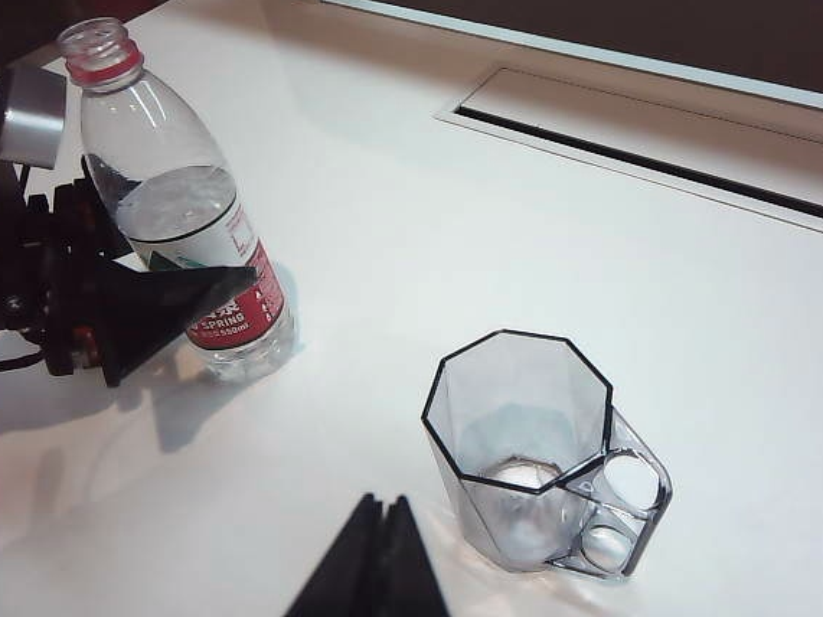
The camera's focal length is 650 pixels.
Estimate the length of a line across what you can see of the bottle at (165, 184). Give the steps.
Real size ~ 22.8 cm
Edges: (85, 22), (260, 373)
Size in the image = sqrt((260 - 85)**2 + (373 - 22)**2) = 392 px
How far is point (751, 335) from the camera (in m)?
0.42
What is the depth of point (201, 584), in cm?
34.2
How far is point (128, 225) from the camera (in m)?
0.34
